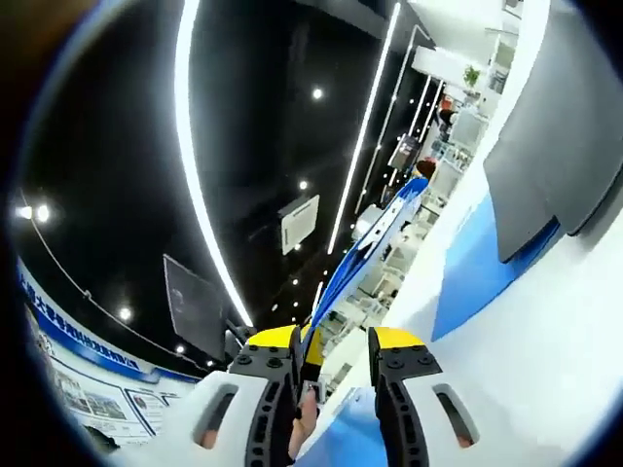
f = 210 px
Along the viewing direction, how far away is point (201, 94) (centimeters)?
The depth is 132.1 centimeters.
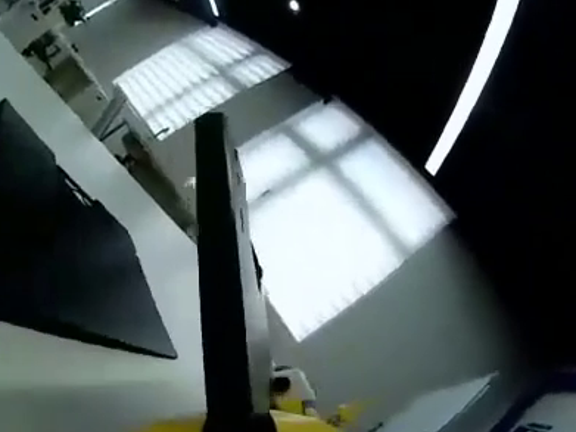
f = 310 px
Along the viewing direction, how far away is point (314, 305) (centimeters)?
The depth is 226.0 centimeters.
